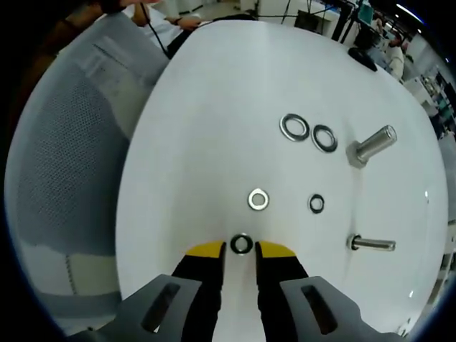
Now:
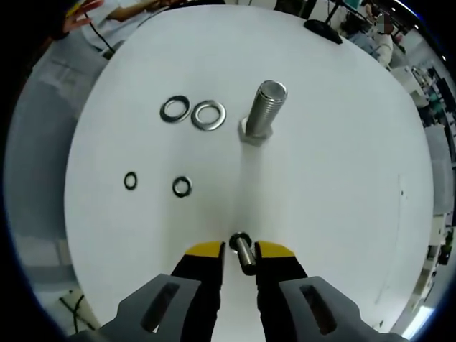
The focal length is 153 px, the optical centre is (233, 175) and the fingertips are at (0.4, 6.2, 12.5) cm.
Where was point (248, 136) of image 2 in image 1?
[357, 160]
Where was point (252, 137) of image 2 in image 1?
[358, 161]
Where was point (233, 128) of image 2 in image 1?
[342, 152]
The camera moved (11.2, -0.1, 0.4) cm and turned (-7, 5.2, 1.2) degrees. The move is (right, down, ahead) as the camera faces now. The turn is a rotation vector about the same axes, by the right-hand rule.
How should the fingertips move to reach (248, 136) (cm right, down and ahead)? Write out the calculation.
Match in image 1: (357, 160)
Lens distortion: too large to triangulate
Estimated depth ≈ 13.7 cm
Right of the camera = (x - centre x) × depth / focal length = (248 - 233) × 13.7 / 153 = 1.3 cm
Down from the camera = (y - centre y) × depth / focal length = (136 - 175) × 13.7 / 153 = -3.5 cm
From the fingertips = (right, down, depth) - fingertips = (1.3, -3.5, 13.7) - (0.4, 6.2, 12.5) = (0.9, -9.7, 1.2) cm
If I closed now, would that point be between the fingertips? no
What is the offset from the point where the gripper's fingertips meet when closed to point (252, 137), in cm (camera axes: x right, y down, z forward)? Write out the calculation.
Match in image 1: (358, 161)
Lens distortion: too large to triangulate
Estimated depth ≈ 13.5 cm
Right of the camera = (x - centre x) × depth / focal length = (252 - 233) × 13.5 / 153 = 1.7 cm
Down from the camera = (y - centre y) × depth / focal length = (137 - 175) × 13.5 / 153 = -3.4 cm
From the fingertips = (right, down, depth) - fingertips = (1.7, -3.4, 13.5) - (0.4, 6.2, 12.5) = (1.3, -9.6, 1.0) cm
If I closed now, would that point be between the fingertips? no
